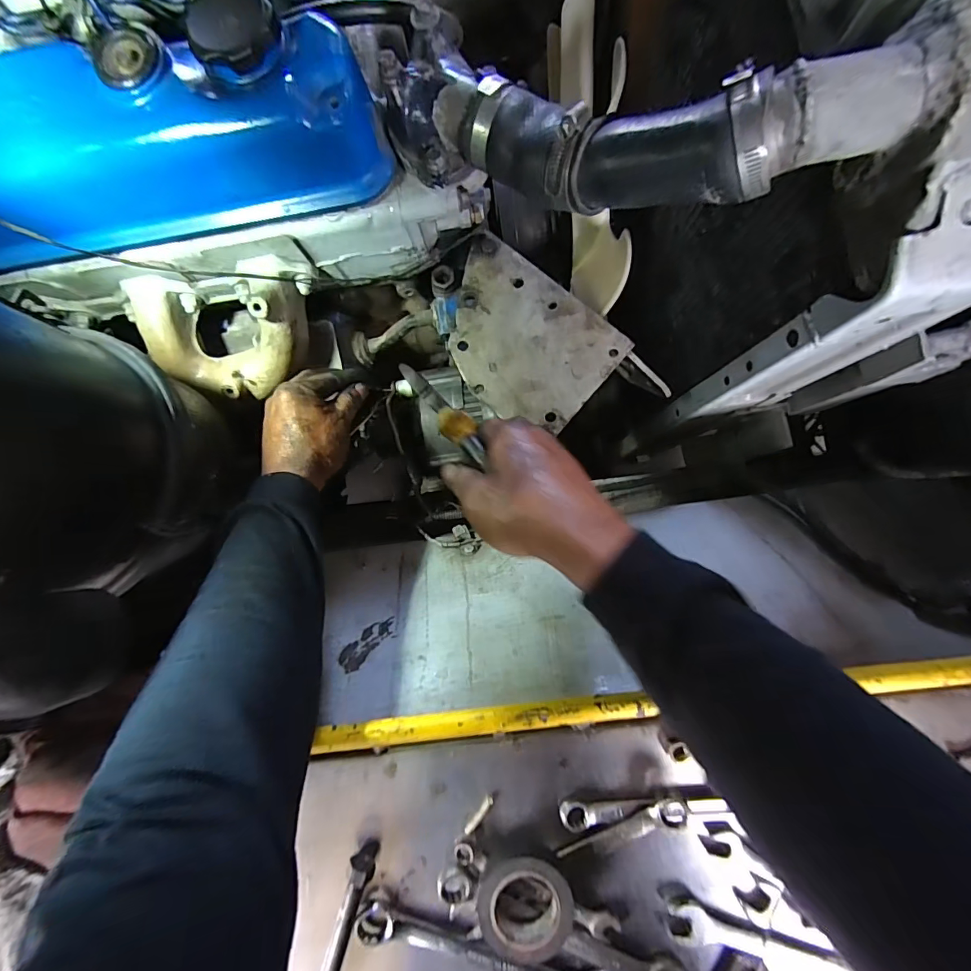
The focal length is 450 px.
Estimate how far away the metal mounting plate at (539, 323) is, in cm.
44.8
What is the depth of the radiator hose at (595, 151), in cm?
29.3
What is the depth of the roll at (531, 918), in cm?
28.2
